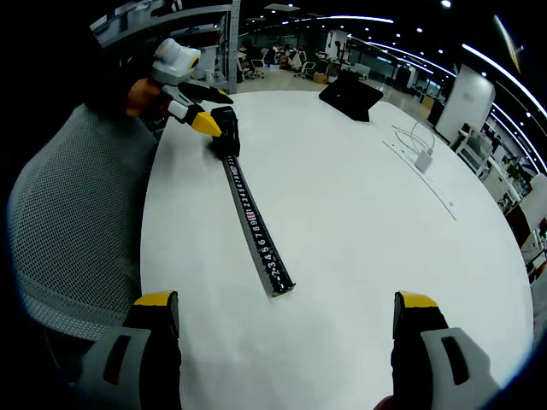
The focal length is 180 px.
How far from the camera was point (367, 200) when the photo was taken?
0.28 meters

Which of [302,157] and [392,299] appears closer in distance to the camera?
[392,299]

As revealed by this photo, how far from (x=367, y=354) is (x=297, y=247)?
16.3 centimetres

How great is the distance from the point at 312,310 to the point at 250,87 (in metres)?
3.84

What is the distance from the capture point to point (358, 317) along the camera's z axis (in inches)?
6.60

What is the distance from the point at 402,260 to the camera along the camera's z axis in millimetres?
214

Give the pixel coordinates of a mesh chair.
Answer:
(78, 213)

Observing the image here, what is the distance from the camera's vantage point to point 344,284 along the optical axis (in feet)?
0.63

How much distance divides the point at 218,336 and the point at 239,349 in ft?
0.08

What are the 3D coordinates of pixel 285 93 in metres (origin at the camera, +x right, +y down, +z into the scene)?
(0.017, -0.467, 0.618)

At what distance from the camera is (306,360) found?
137 millimetres

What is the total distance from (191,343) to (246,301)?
3.26 inches

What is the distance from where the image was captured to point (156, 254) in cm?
19.2

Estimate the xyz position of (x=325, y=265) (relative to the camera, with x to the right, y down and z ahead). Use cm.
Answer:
(5.4, 6.6, 20.7)

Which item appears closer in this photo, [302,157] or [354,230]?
[354,230]

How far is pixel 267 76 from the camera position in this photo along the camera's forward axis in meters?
3.79

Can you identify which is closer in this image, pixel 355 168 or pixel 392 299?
pixel 392 299

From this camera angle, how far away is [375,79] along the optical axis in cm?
426.0
